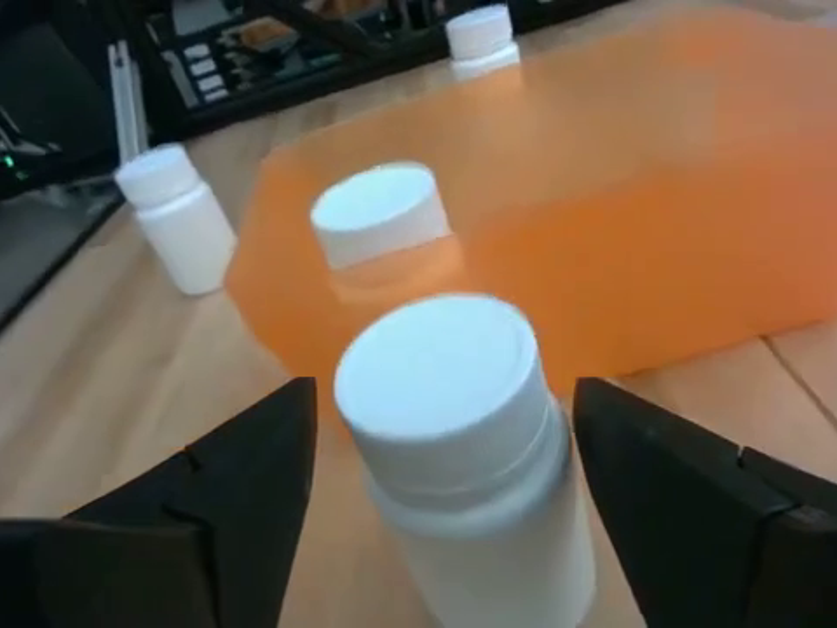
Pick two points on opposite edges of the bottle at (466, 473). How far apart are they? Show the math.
Real size ≈ 3.6 cm
Endpoints: (377, 507), (569, 436)
Size in the image = √((569 − 377)² + (507 − 436)²) = 205 px
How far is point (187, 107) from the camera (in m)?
0.621
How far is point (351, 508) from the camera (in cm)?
16.4
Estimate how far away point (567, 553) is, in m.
0.108
